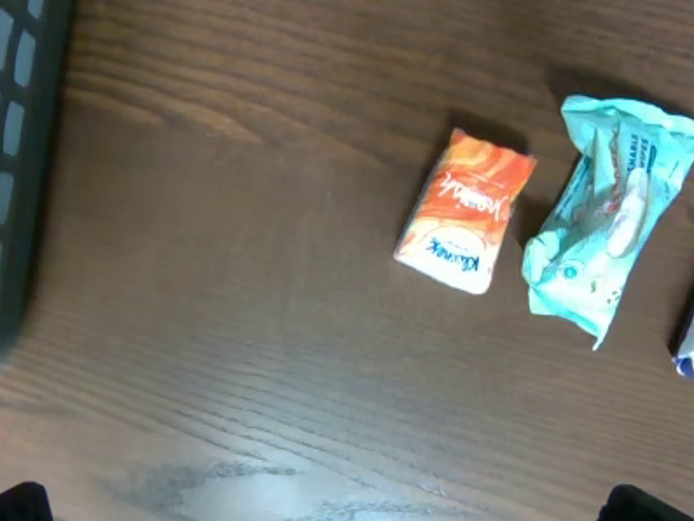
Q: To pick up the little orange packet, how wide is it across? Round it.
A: 5 centimeters
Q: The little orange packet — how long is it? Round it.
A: 7 centimeters
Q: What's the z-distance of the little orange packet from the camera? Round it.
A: 28 centimeters
